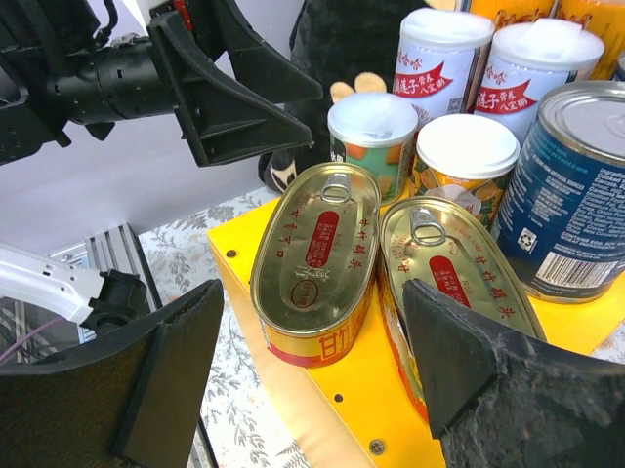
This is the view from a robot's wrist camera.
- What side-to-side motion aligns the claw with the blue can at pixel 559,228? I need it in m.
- Right 0.136 m
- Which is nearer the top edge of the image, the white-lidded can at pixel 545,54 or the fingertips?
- The white-lidded can at pixel 545,54
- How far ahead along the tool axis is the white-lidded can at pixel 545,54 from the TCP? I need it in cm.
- Approx. 15.5 cm
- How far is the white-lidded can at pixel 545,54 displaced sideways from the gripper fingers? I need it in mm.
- Right 141 mm
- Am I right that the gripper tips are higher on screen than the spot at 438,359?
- Yes
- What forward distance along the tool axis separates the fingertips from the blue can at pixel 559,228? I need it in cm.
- Approx. 5.9 cm
